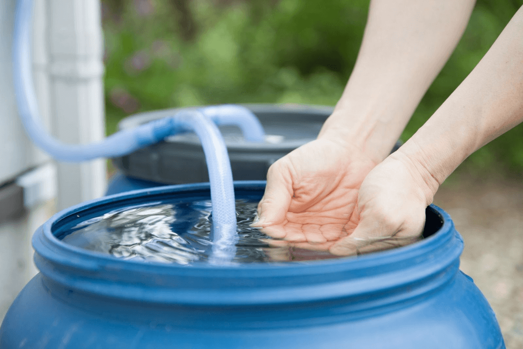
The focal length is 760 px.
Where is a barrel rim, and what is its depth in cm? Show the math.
Position in the image: (243, 277)
Edges: (36, 259), (456, 271)
Size in the image = sqrt((456 - 36)^2 + (271 - 259)^2) = 420 px
Real size ≈ 42.0 cm
Distance = focal length * real size / size in the image = 760 * 42.0 / 420 = 76.0 cm
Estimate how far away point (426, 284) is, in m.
0.80
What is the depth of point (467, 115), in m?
0.96
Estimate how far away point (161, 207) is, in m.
1.08
